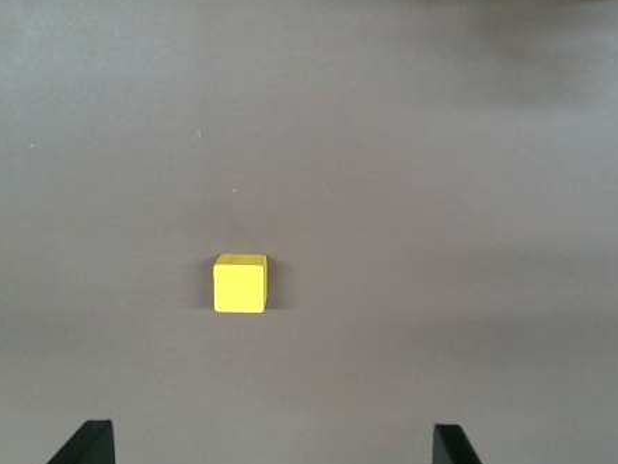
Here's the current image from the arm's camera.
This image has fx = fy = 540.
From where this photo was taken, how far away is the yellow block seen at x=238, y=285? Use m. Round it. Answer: 0.54
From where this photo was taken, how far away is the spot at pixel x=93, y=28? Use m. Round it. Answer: 0.54
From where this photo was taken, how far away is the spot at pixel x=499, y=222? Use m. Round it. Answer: 0.58
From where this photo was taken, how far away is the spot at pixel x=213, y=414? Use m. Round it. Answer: 0.62
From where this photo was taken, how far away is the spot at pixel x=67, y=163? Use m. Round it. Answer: 0.56
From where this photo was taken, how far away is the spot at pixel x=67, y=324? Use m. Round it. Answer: 0.60
